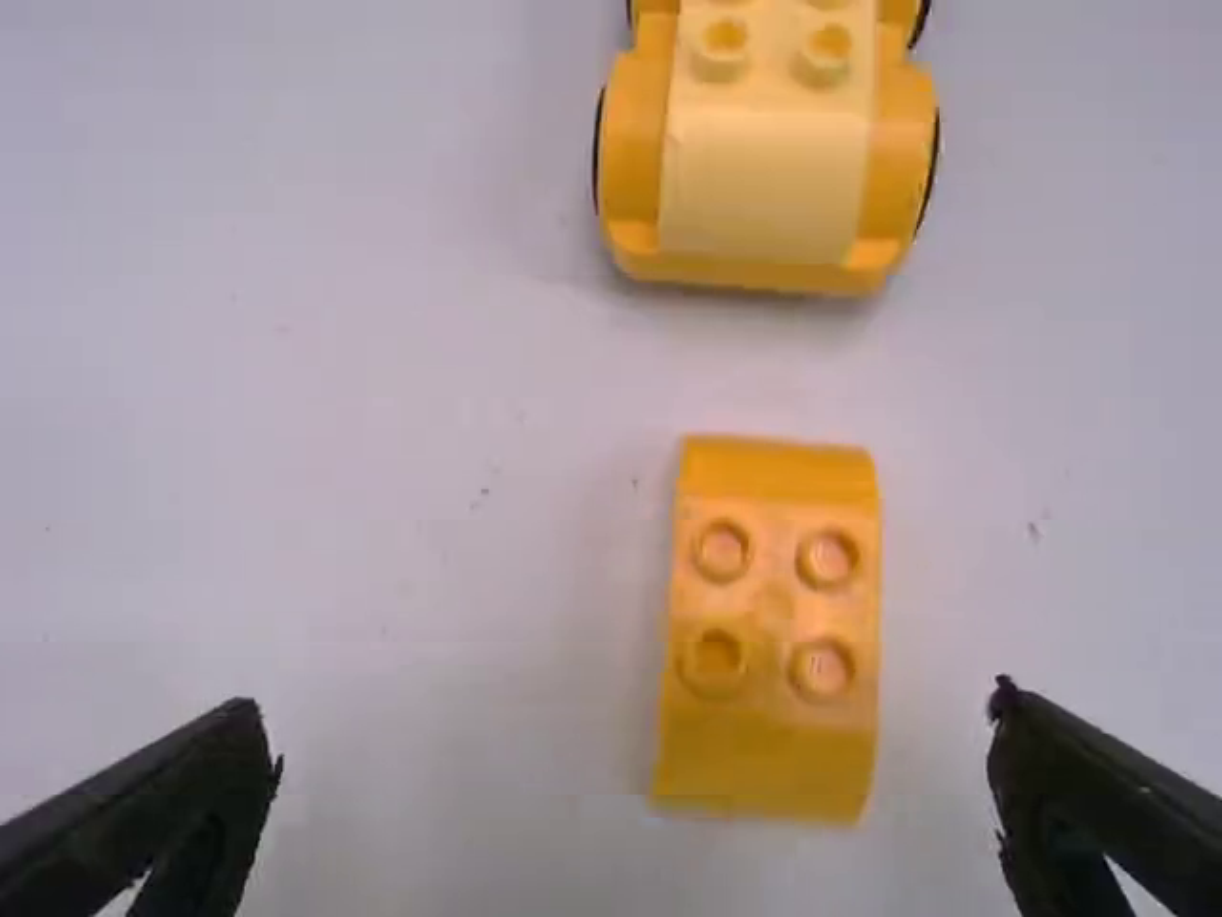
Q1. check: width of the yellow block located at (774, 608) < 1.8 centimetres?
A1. No.

